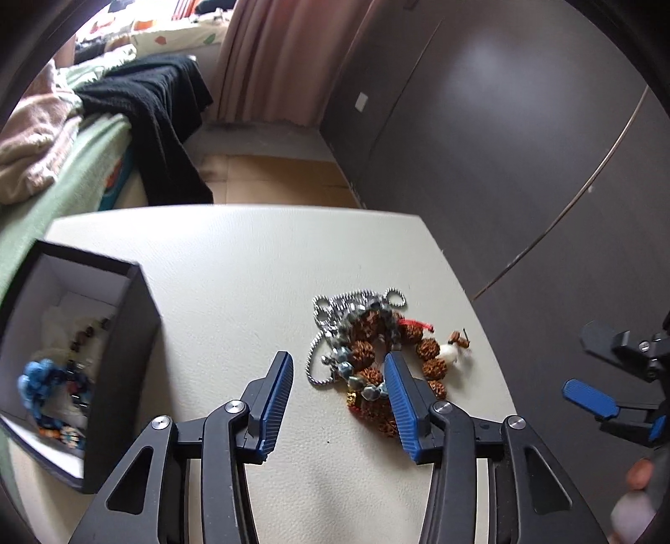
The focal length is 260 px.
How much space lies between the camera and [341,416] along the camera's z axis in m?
0.150

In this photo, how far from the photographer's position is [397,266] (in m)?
0.242

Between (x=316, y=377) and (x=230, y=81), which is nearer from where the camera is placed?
(x=316, y=377)

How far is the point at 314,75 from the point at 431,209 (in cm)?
105.4

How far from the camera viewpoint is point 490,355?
0.705 ft

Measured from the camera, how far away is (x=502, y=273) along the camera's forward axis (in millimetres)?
515

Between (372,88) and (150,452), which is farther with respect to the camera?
(372,88)

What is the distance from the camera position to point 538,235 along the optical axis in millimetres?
418

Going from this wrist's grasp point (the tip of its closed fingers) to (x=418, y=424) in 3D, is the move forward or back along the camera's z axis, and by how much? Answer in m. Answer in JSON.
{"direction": "back", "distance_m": 0.064}

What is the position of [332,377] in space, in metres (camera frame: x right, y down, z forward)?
(-0.003, 0.057, 0.162)

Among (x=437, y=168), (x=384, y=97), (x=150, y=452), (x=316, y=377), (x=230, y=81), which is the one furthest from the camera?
(x=230, y=81)

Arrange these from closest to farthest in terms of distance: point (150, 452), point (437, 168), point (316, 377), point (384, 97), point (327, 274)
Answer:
1. point (150, 452)
2. point (316, 377)
3. point (327, 274)
4. point (437, 168)
5. point (384, 97)

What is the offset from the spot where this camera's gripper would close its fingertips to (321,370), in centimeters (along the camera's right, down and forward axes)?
(-1.0, 1.7, 3.4)

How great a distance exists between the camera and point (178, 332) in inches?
5.63

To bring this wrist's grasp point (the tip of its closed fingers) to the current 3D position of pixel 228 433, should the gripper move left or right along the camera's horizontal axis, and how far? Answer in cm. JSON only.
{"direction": "left", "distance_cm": 2.9}

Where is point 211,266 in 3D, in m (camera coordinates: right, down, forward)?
(-0.095, -0.019, 0.178)

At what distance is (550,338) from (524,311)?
90mm

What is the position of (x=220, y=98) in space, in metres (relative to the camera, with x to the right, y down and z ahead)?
(-0.614, -1.019, 0.973)

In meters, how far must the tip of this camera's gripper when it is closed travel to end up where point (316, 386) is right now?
0.039

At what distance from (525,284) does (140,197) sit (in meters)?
0.922

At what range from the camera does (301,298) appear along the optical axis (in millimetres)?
190

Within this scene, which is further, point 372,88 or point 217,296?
point 372,88

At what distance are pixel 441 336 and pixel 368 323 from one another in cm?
8.5

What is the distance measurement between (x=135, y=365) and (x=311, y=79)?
1.519 metres

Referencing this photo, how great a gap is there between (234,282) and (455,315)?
19.8 cm

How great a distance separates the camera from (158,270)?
6.25 inches

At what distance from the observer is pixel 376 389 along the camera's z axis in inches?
5.36
